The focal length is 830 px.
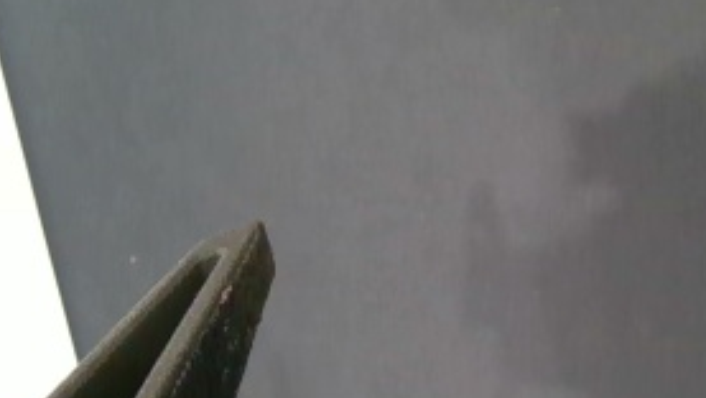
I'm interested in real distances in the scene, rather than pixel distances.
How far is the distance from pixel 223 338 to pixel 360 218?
202mm

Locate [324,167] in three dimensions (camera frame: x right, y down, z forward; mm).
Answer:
(-9, -11, 311)

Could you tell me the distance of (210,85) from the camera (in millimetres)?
321

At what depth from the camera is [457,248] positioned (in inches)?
11.75

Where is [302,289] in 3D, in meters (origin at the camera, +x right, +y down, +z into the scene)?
(-0.018, 0.035, 0.322)

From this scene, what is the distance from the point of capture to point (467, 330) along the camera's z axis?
0.302 metres

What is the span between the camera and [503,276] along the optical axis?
294 mm

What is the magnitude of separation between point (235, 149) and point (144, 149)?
37 millimetres

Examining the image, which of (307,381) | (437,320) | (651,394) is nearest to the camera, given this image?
(651,394)

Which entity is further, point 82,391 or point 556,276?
point 556,276

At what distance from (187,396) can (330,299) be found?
0.223 metres

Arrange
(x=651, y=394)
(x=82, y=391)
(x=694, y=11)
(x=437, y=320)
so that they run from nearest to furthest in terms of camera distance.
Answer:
(x=82, y=391)
(x=694, y=11)
(x=651, y=394)
(x=437, y=320)

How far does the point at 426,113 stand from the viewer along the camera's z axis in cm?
29.5

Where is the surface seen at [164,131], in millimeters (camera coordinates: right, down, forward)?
(-68, -24, 331)

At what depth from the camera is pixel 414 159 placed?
0.981 ft

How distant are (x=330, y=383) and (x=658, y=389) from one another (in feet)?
0.413

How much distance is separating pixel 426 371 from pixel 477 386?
2.0 centimetres

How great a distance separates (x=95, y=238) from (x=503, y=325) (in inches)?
6.48

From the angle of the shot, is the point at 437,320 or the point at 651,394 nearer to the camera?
the point at 651,394

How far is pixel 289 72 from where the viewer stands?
310 millimetres

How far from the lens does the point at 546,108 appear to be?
28.0 centimetres

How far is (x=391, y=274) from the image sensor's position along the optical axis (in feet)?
1.012

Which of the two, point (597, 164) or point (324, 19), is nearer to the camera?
point (597, 164)
